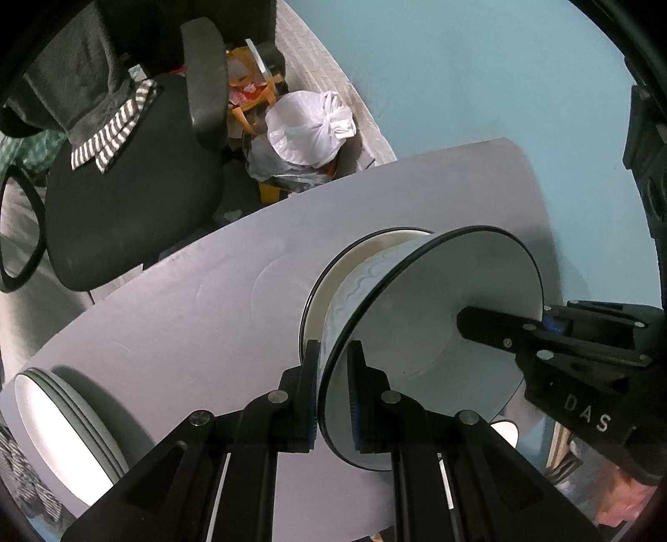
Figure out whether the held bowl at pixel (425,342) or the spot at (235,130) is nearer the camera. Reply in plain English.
The held bowl at pixel (425,342) is closest.
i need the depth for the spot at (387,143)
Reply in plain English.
Estimated at 47.1 centimeters.
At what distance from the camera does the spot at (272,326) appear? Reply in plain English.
Around 17.1 centimeters.
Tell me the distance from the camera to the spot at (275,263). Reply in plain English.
It's about 16.9 centimeters away.
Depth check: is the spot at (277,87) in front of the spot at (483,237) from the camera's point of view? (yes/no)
no
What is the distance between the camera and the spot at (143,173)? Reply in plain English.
Maybe 33.1 centimeters.
